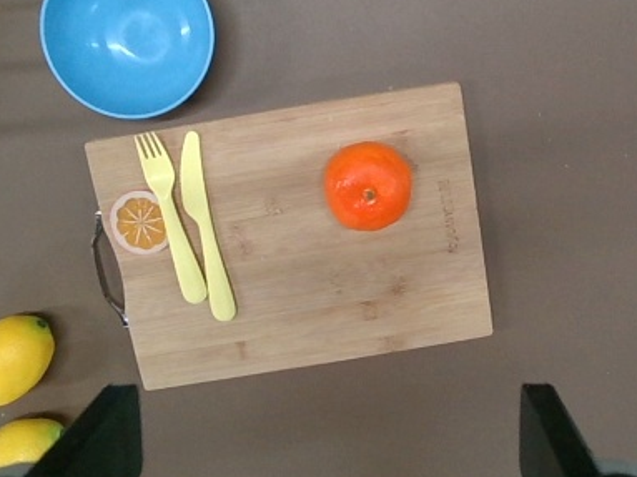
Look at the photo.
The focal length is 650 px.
how much left or right till im lined up with the cutting board @ <325, 290>
In m, please. Use signs: + is left.
Answer:
0.034
What's the z-distance of the cutting board @ <325, 290> from the camera? In m, please.
Answer:
0.583
What's the move from fingertips to the orange @ <365, 177>, per gripper axis? In m, please. Positive means left and up and forward.
Answer:
[-0.004, 0.015, 0.346]
